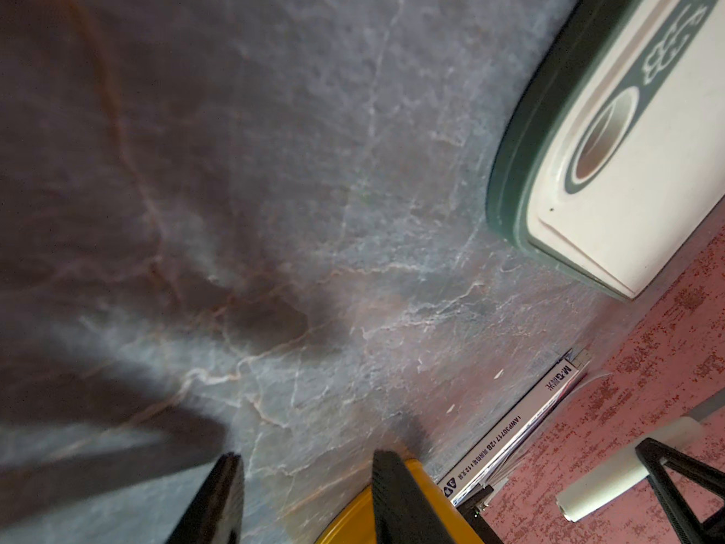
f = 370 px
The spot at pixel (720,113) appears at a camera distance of 20.5 cm.
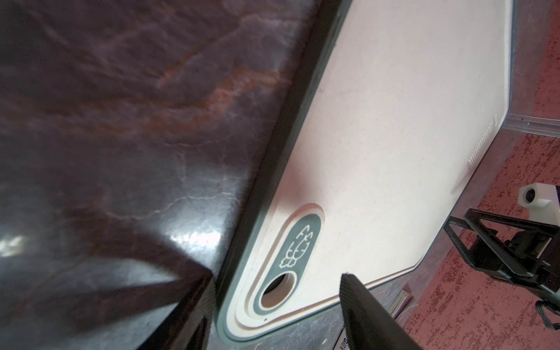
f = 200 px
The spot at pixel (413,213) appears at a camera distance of 20.8 cm.
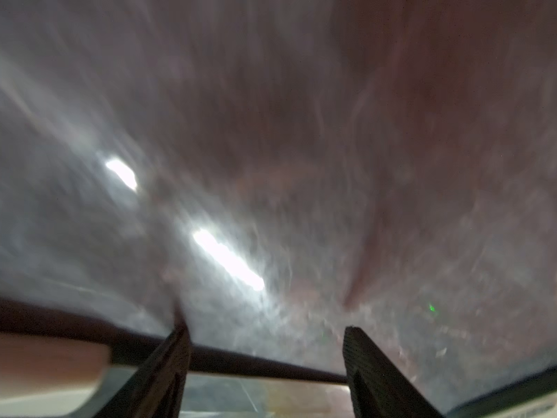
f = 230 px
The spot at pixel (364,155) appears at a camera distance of 6.7 cm.
